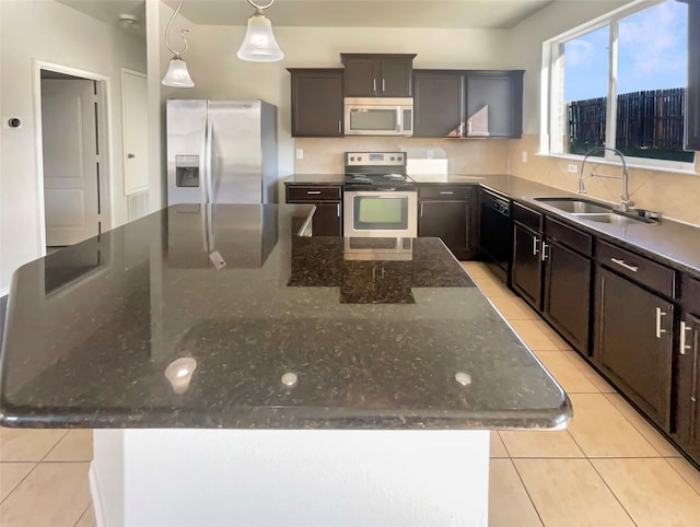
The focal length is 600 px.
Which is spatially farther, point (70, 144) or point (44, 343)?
point (70, 144)

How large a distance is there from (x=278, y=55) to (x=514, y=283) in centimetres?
276

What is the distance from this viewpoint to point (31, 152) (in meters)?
5.25

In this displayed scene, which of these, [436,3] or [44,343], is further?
[436,3]

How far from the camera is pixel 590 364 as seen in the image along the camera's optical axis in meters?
3.36

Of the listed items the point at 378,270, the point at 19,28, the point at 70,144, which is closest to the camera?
the point at 378,270

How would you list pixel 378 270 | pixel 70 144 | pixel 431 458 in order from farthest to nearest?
pixel 70 144 > pixel 378 270 > pixel 431 458

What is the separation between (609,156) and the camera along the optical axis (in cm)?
422

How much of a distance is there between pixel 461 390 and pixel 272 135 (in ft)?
17.4

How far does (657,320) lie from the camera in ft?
8.11

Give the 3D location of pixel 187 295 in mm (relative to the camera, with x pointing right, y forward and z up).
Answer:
(-414, 1524, -82)

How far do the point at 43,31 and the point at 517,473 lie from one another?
5.36 m

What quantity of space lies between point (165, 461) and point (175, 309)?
38 cm

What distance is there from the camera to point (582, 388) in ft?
10.2

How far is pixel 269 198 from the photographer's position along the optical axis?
5793 millimetres

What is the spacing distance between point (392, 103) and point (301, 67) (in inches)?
41.2

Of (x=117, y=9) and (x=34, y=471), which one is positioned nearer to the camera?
(x=34, y=471)

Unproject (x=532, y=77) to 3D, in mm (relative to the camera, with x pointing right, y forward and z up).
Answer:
(1747, 5730, 1789)

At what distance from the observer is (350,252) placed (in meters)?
2.20

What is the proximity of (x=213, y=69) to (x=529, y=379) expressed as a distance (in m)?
5.86

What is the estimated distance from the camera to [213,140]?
17.5 ft

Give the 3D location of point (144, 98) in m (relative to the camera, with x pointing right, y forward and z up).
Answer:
(-2.56, 7.45, 2.05)

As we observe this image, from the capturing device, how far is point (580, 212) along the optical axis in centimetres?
407
